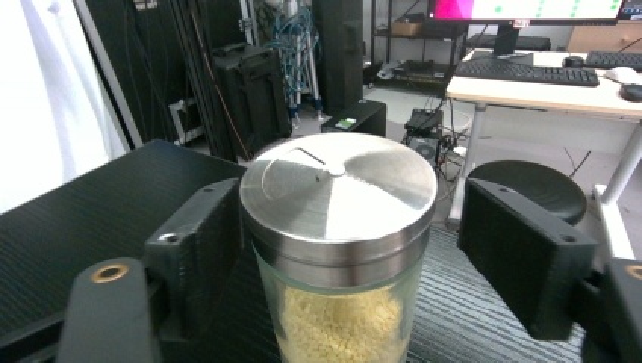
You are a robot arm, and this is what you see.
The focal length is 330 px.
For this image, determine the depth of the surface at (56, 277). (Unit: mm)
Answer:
192 millimetres
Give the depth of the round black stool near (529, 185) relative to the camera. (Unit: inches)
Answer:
37.5 inches
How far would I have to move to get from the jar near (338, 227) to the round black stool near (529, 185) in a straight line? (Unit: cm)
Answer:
107.5 centimetres
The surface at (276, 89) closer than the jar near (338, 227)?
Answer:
no
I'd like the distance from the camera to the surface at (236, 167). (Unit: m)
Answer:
0.287 metres
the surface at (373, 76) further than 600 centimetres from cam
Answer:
no
